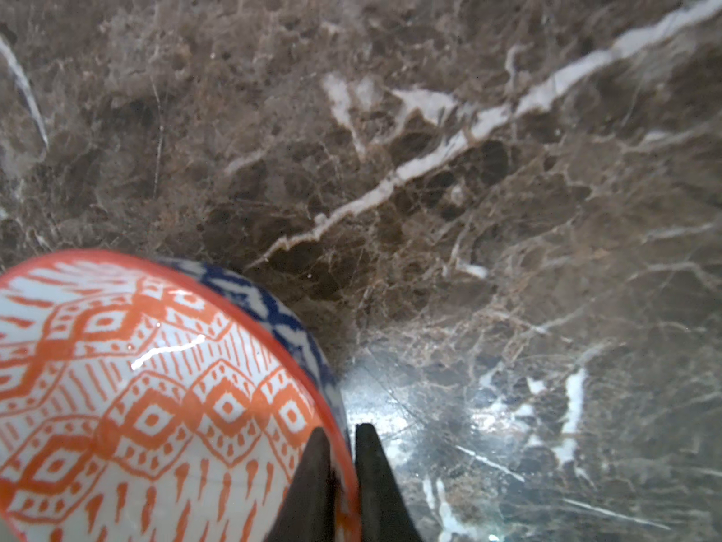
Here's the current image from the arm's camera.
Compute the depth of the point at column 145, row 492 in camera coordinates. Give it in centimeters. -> ~11.3 cm
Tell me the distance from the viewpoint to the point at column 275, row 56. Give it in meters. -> ~0.102 m
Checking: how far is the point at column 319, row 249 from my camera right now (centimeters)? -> ~11.6 cm
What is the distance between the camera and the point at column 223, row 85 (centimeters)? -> ~10.6 cm
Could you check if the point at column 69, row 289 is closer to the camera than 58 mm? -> no
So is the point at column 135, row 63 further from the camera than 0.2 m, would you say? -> no
